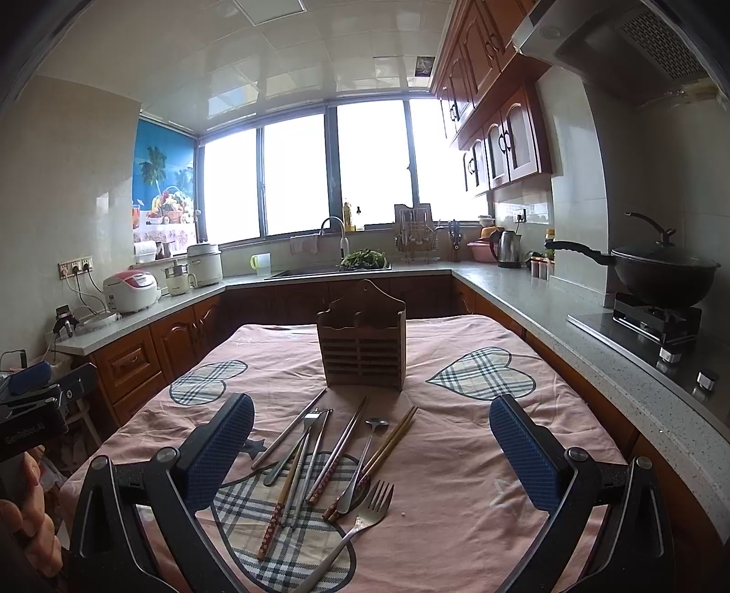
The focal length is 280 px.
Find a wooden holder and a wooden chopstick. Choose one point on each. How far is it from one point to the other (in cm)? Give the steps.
Wooden holder: pixel (361, 330), depth ~ 46.7 cm
Wooden chopstick: pixel (272, 526), depth ~ 21.5 cm
Difference in the image plane ~ 20.9 cm
Depth difference = 46.7 - 21.5 = 25.2 cm
Straight-line distance = sqrt(difference in the image plane**2 + depth difference**2) = sqrt(20.9**2 + 25.2**2) = 32.7 cm
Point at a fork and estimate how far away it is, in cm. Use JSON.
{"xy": [376, 505], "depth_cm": 24.8}
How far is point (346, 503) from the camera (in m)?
0.25
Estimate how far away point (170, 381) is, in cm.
111.4
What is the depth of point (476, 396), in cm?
42.8
